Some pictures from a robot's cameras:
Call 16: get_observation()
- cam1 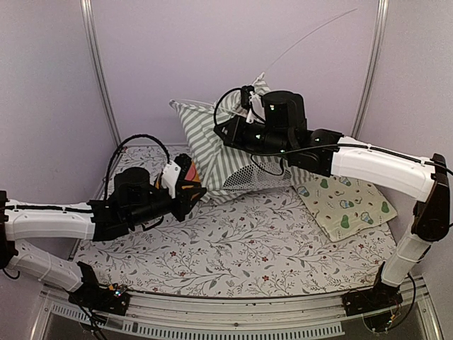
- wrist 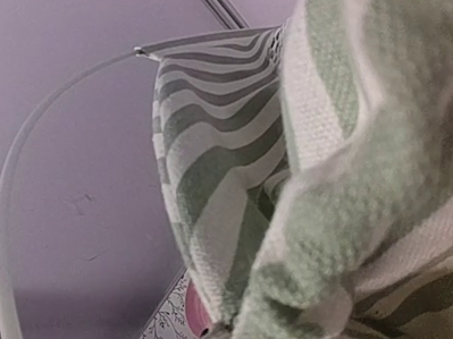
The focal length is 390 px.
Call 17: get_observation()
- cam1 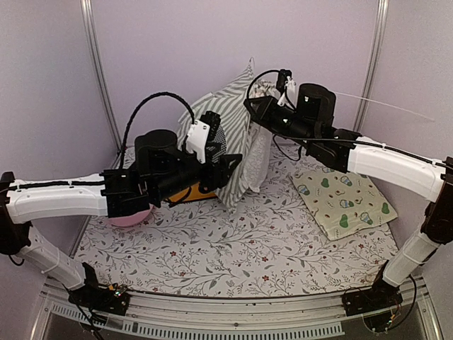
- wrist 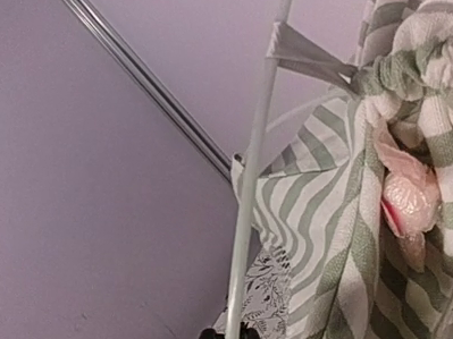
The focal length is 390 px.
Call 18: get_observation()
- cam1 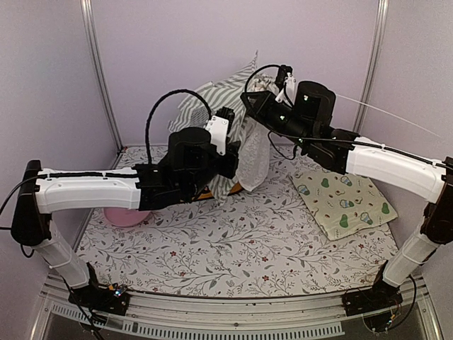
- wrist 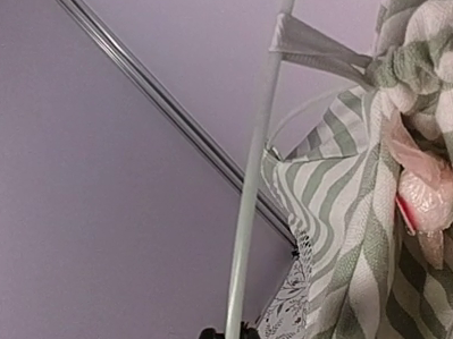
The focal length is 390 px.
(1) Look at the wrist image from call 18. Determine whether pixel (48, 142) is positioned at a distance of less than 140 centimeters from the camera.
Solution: yes
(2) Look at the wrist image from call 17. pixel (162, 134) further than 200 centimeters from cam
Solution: no
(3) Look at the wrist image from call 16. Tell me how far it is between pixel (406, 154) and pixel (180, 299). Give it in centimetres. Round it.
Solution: 62 centimeters
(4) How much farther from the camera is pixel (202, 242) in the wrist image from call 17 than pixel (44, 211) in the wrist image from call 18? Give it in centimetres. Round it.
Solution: 20 centimeters
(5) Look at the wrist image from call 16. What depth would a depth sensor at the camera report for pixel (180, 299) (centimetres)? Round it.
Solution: 63 centimeters
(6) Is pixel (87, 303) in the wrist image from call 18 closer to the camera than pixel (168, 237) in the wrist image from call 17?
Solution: yes
